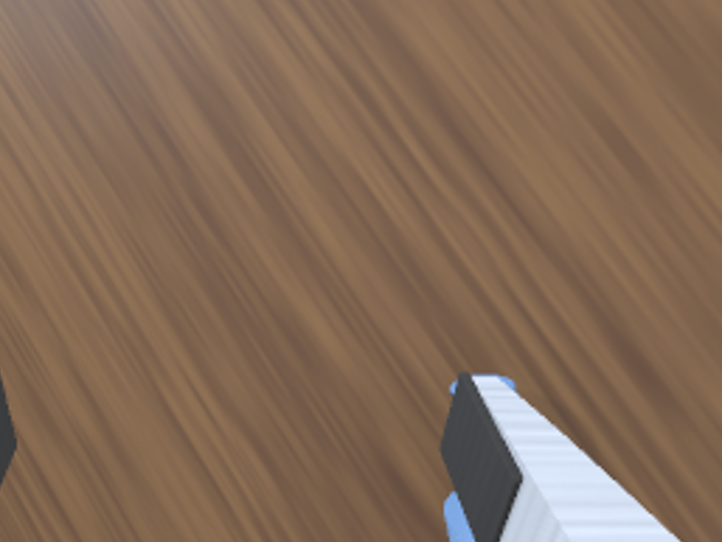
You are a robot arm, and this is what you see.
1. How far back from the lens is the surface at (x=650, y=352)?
about 0.167m
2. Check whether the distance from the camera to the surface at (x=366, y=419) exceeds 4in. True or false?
true
